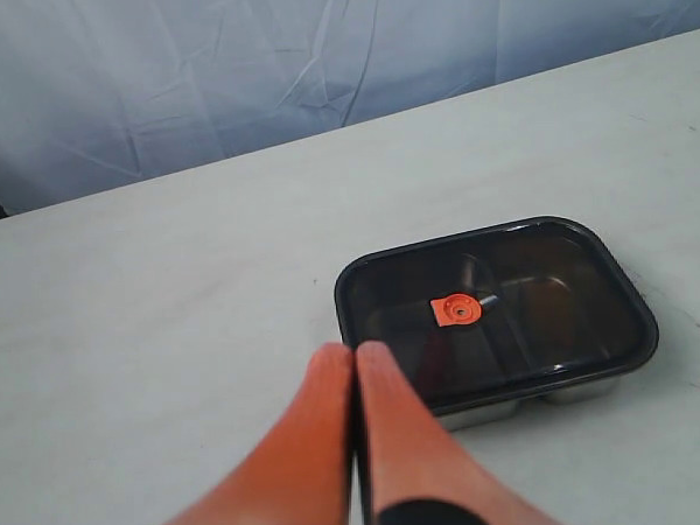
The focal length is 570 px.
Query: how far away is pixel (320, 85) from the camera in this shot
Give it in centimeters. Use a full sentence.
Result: From where the picture was taken, pixel (320, 85) is about 74.2 centimeters away.
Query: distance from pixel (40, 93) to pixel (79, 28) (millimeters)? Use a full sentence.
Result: distance from pixel (40, 93) to pixel (79, 28) is roughly 99 millimeters
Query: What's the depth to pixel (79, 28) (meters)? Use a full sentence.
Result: The z-distance from the camera to pixel (79, 28) is 0.616 meters.
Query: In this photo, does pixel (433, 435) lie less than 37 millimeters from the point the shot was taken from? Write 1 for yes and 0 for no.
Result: 0
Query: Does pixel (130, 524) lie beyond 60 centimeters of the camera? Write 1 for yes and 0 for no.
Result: 0
